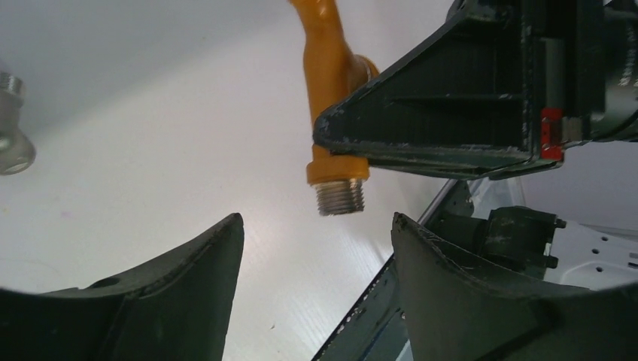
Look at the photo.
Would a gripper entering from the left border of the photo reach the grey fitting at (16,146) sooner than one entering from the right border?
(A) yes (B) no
A
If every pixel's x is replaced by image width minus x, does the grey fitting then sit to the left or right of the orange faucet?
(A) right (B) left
A
